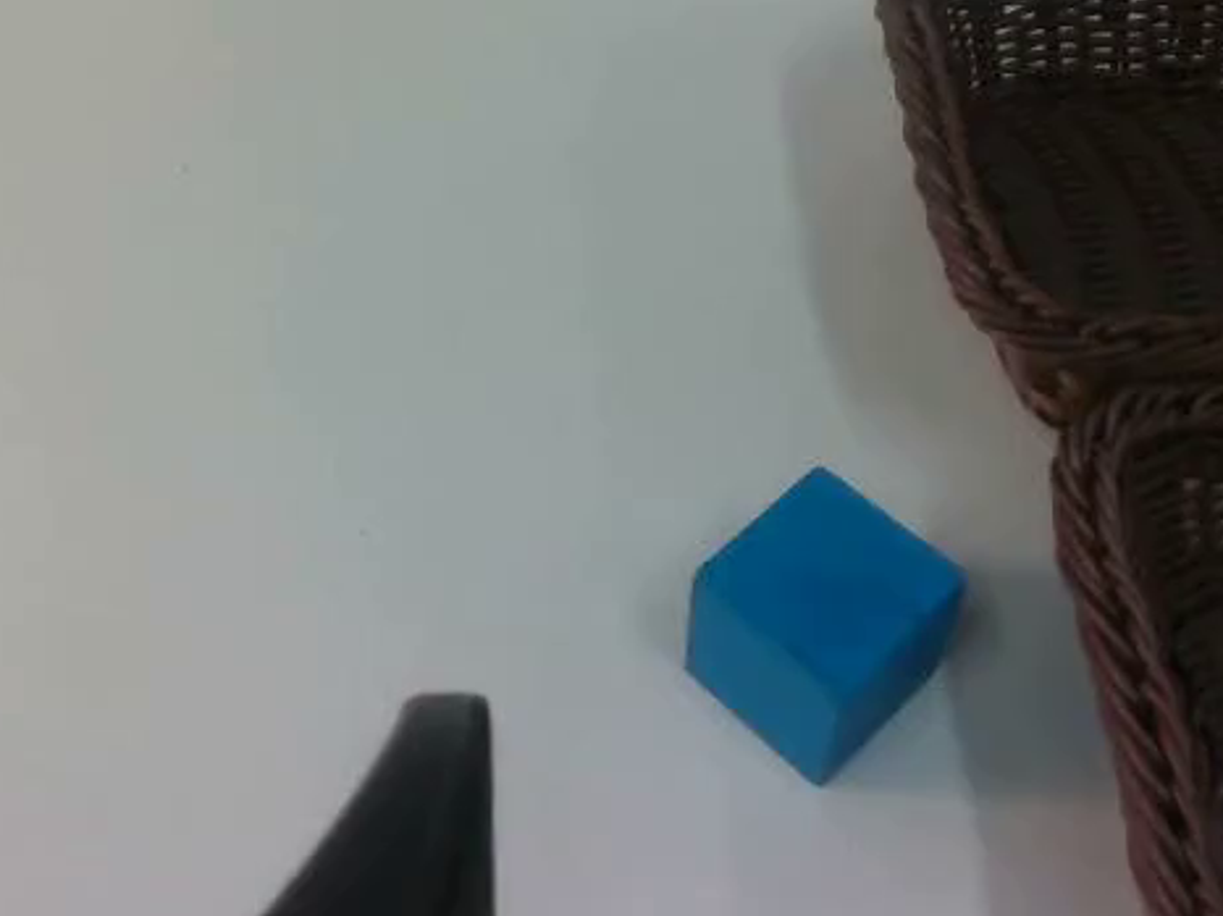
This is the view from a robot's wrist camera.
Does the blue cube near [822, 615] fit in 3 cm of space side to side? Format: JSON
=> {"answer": false}
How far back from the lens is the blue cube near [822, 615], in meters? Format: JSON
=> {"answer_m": 0.393}
